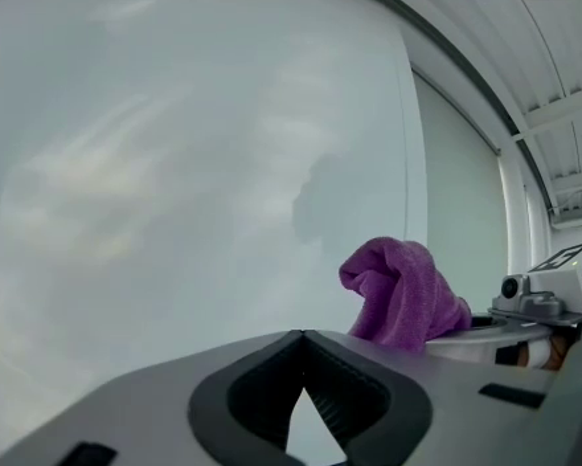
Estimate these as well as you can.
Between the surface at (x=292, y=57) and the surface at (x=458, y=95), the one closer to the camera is the surface at (x=292, y=57).
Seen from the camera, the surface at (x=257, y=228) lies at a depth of 359 mm.
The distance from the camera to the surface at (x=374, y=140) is 480 mm.
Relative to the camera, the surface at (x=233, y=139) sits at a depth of 363 mm.
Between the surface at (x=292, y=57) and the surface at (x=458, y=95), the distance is 1547 mm.
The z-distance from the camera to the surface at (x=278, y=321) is 349 mm.
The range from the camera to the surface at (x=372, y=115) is 493 mm.
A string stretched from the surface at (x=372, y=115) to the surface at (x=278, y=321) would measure 574 mm.
